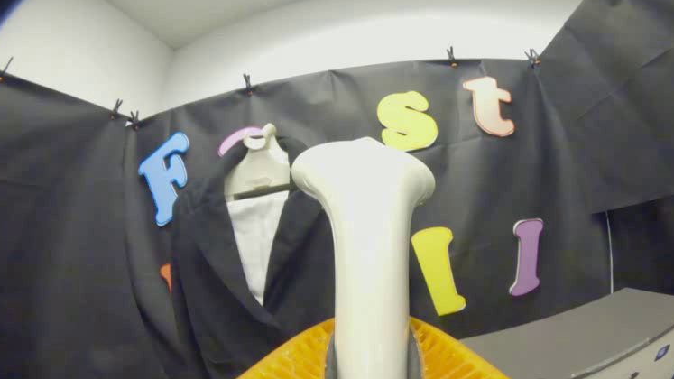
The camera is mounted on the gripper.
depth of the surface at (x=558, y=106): 79.9 cm
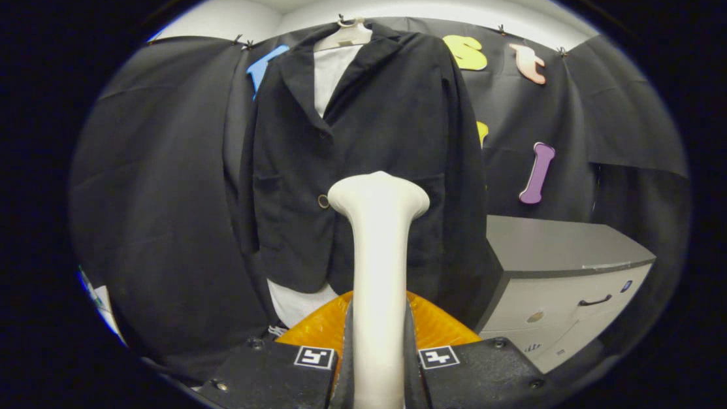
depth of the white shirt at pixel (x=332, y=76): 31.2 cm
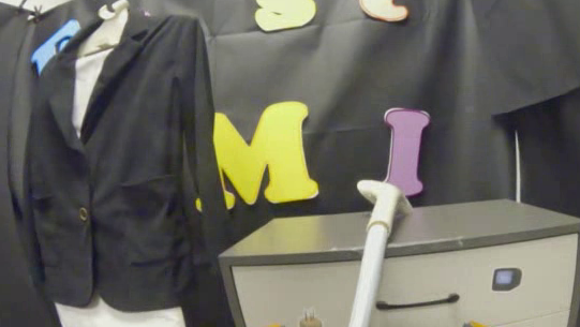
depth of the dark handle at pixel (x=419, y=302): 39.3 cm
